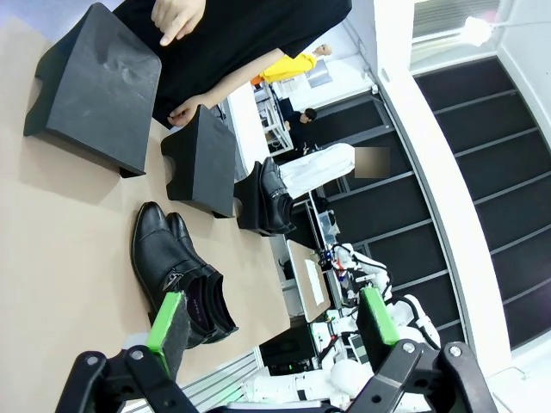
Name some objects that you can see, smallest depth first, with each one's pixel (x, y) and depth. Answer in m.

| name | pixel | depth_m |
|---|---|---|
| black step stand | [97, 94] | 0.395 |
| black leather shoe | [159, 261] | 0.491 |
| black leather shoe | [221, 324] | 0.540 |
| black step stand | [202, 152] | 0.706 |
| black leather shoe | [275, 196] | 1.046 |
| black step stand | [247, 190] | 1.057 |

